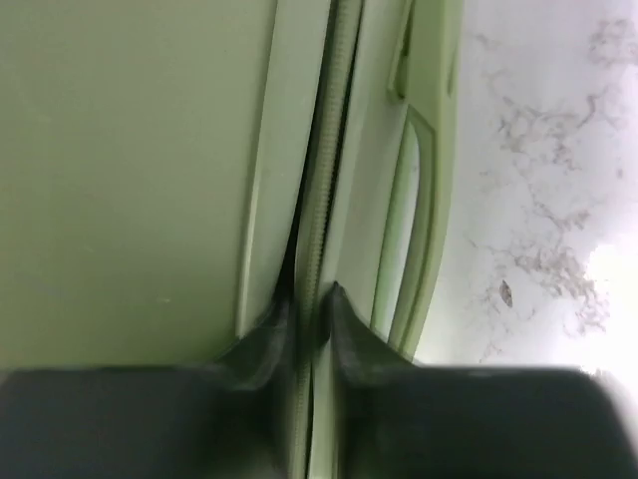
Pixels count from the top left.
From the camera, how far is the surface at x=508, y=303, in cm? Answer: 20.4 cm, roughly.
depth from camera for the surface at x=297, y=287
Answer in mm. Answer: Depth: 124 mm.
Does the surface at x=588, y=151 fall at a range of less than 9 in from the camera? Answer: yep
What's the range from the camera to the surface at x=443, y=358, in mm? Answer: The depth is 228 mm.
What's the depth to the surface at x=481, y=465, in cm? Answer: Approximately 3.1 cm.
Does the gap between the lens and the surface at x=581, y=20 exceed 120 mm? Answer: yep
